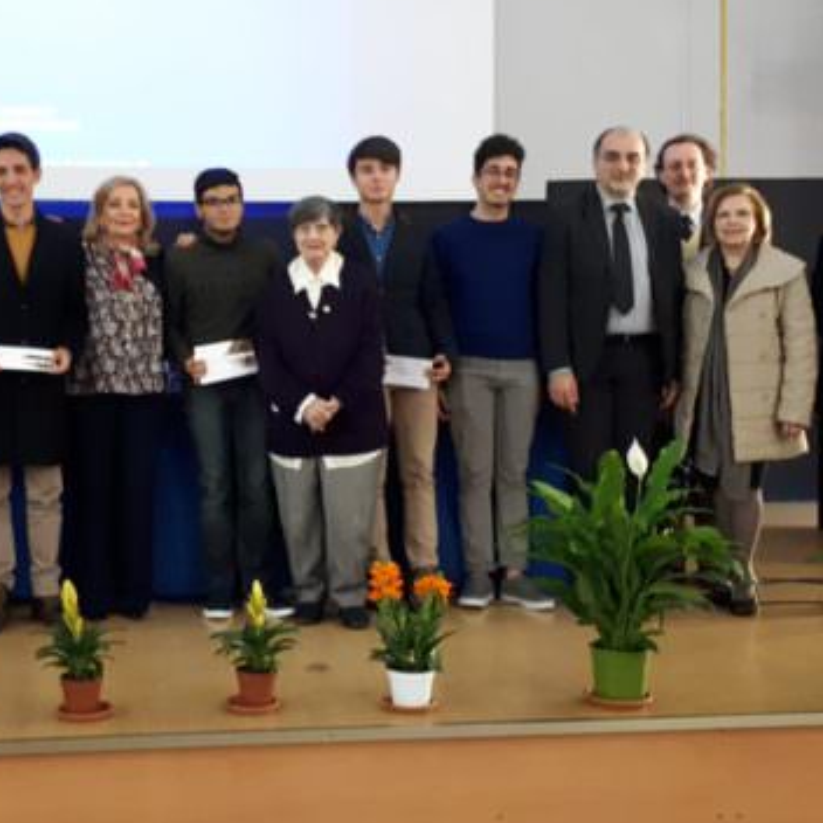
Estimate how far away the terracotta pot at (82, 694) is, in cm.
286.9
